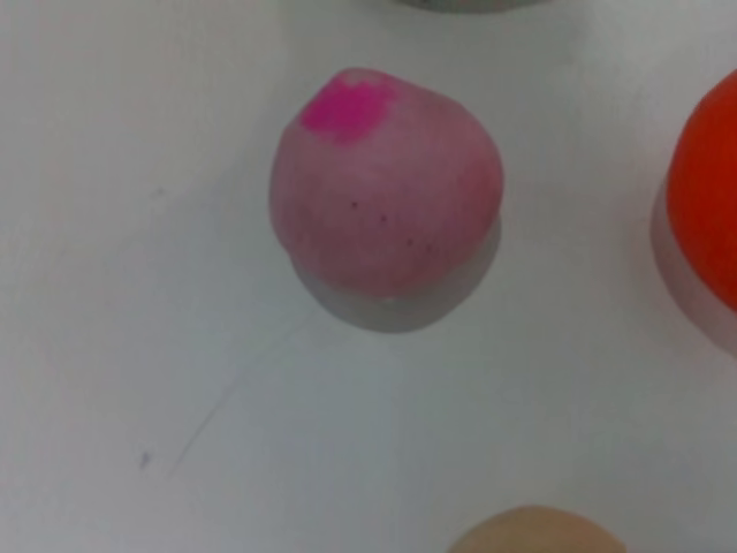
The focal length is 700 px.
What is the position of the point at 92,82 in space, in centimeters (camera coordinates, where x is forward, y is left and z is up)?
(21.5, 8.7, 6.0)

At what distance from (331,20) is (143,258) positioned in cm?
9.0

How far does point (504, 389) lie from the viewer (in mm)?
184

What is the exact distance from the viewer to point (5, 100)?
21.7 centimetres

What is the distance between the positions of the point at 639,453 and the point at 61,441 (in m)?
0.15

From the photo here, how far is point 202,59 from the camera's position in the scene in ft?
0.70

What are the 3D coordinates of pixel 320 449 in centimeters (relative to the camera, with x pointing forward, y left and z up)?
(18.6, 1.5, -4.6)

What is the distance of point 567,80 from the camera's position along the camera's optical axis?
0.20 m

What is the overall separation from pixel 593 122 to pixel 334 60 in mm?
77

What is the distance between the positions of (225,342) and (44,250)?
0.06 m

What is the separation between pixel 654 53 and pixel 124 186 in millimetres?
157

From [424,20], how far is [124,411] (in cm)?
14.1

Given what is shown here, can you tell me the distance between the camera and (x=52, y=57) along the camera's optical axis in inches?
8.60

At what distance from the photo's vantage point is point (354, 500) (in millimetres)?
182

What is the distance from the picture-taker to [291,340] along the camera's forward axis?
19.3cm

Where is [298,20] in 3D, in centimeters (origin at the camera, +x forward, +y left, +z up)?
(21.1, 2.3, 7.7)

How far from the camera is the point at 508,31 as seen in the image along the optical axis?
20.3 cm

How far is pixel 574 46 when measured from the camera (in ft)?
0.66
